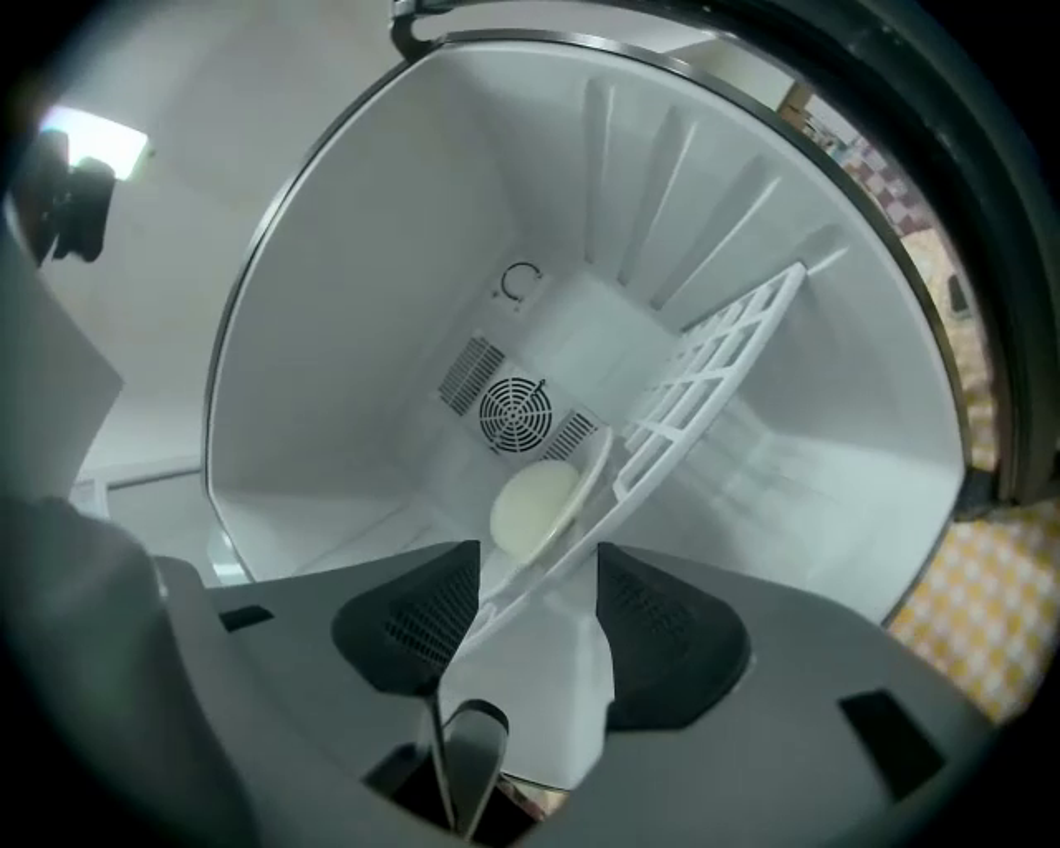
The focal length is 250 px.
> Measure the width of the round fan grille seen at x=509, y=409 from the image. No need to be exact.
8cm.
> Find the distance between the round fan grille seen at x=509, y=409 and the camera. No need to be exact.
27cm.
